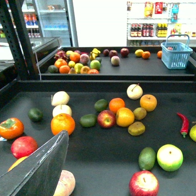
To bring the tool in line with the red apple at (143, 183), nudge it right.
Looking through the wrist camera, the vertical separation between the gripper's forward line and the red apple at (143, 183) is 344 millimetres down.
